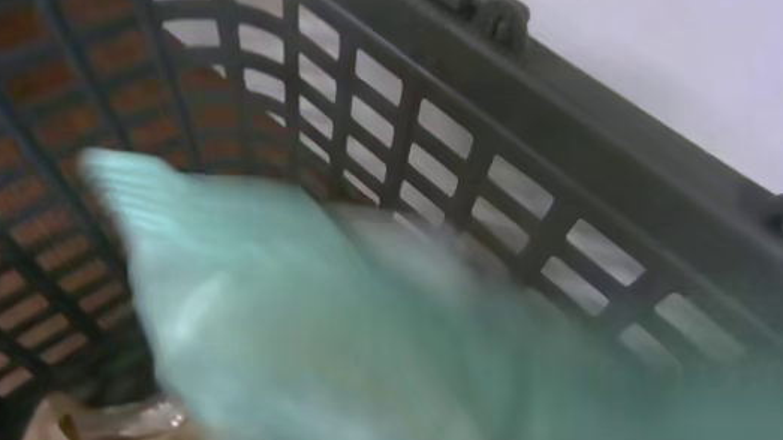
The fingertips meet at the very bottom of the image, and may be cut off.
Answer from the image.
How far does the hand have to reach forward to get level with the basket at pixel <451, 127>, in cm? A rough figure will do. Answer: 11 cm.
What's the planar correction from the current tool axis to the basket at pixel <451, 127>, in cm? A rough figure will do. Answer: Right: 2 cm, up: 4 cm.
